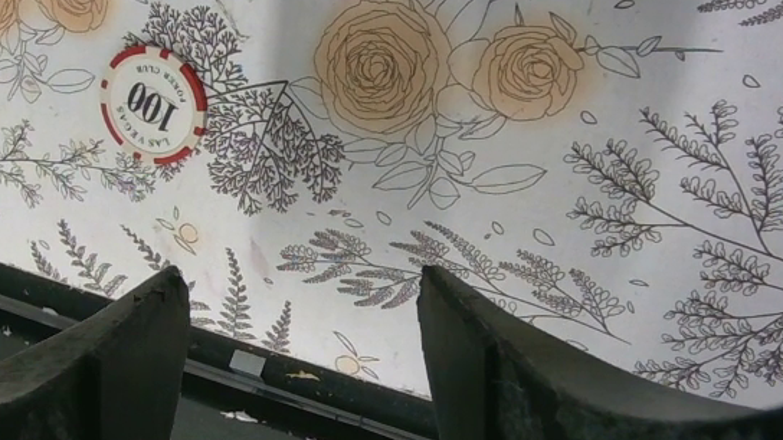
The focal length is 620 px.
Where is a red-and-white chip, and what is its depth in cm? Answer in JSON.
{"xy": [154, 99], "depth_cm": 20.9}
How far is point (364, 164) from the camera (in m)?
0.19
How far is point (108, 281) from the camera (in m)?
0.24
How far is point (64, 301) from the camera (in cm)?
25.8
